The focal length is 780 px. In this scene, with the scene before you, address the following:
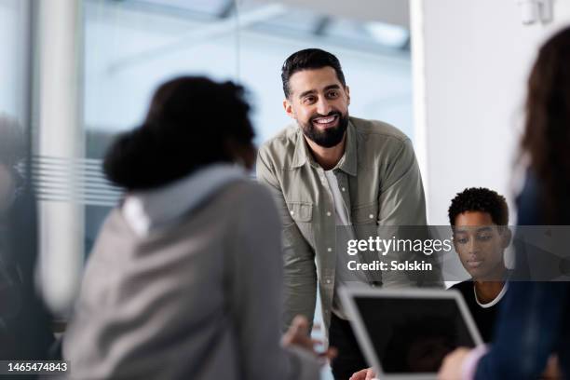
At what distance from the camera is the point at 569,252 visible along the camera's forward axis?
5.68 feet

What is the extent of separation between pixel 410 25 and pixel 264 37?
84 centimetres

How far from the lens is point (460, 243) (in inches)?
94.0

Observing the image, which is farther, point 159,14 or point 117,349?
point 159,14

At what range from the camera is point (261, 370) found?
3.67 ft

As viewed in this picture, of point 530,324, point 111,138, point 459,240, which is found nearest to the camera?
point 530,324

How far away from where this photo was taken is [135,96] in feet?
11.5

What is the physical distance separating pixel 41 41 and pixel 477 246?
2081mm

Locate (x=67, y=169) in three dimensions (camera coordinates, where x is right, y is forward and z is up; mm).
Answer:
(-910, 3248, 84)

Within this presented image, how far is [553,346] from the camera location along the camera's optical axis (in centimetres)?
105

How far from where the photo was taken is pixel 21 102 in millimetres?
3225

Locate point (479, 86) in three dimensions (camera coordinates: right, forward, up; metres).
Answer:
(0.95, 3.79, 0.51)

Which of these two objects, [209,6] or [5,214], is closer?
[5,214]

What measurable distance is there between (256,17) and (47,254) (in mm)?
2056

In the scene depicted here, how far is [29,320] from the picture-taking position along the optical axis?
2.26 m

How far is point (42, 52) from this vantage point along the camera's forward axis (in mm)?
3338

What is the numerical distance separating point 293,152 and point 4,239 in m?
1.04

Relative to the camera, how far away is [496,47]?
3713 millimetres

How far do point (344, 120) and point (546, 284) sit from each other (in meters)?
1.59

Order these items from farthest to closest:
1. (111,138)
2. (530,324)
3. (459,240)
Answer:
(111,138) → (459,240) → (530,324)

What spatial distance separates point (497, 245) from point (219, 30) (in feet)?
6.70

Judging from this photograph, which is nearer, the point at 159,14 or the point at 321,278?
the point at 321,278

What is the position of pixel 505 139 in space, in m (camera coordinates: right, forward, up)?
(1.03, 3.63, 0.24)
